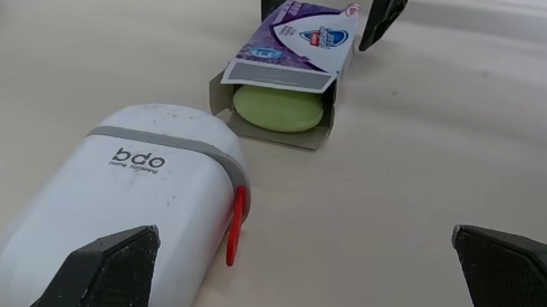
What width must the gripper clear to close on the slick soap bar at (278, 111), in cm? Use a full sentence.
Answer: A gripper closing on the slick soap bar at (278, 111) needs an opening of about 2.3 cm.
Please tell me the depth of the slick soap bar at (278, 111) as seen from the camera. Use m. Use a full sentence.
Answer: From the lens, the slick soap bar at (278, 111) is about 0.244 m away.
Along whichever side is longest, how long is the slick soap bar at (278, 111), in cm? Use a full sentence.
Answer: The estimate for the length of the slick soap bar at (278, 111) is 5.0 cm.
